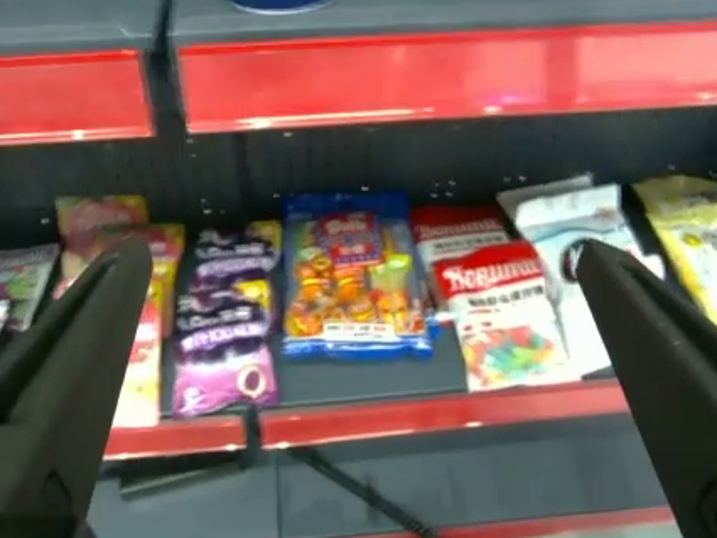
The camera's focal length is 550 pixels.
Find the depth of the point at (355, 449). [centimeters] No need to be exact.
Around 92 cm.
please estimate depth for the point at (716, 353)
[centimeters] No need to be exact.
I'd say 10 cm.
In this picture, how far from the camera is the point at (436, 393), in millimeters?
Estimated at 586 mm.
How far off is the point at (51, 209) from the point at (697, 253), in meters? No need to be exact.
Looks like 0.81 m.
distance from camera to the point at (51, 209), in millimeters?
Close to 687 mm.
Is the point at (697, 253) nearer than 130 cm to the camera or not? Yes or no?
Yes
